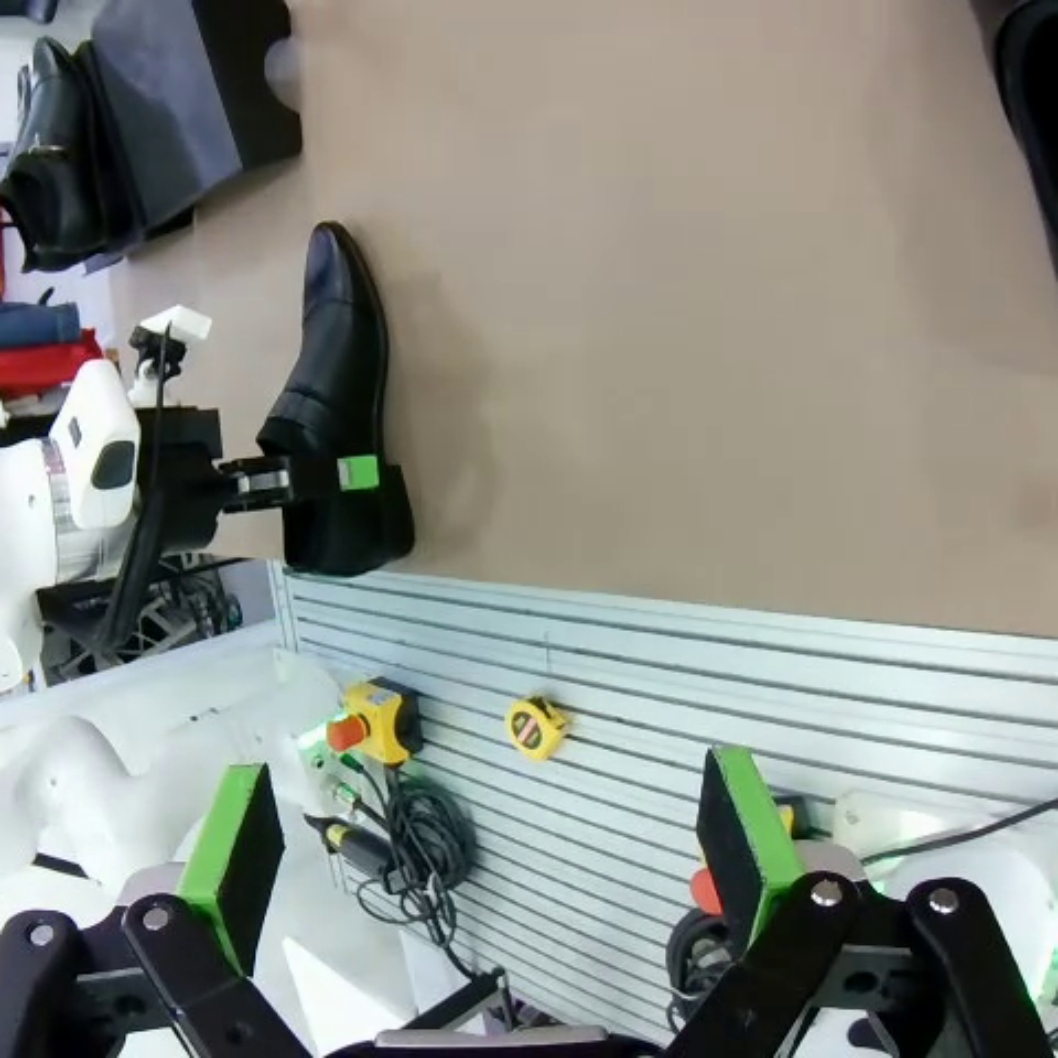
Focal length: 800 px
which direction does the yellow tape measure need to be dragged to reach the shoe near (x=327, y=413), right or left? Answer in JSON.
Answer: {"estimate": "left"}
Is the width of the yellow tape measure smaller than 0.1 m? Answer in JSON.
Answer: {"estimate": true}
Quick one: in the image, is the yellow tape measure down or up from the shoe? Answer in JSON.
Answer: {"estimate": "down"}
